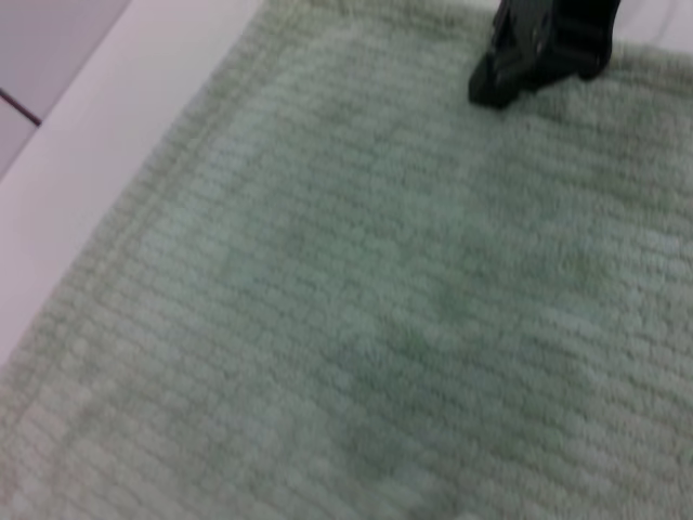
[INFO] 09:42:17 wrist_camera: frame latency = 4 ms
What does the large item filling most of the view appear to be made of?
It appears to be made of a soft, woven fabric.
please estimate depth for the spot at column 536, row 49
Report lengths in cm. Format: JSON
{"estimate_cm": 25.0}
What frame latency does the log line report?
4 ms
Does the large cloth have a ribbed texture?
Yes, the cloth has a ribbed texture.
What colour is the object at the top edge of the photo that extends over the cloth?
The object is black.
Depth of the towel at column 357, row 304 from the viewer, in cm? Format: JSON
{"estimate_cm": 28.5}
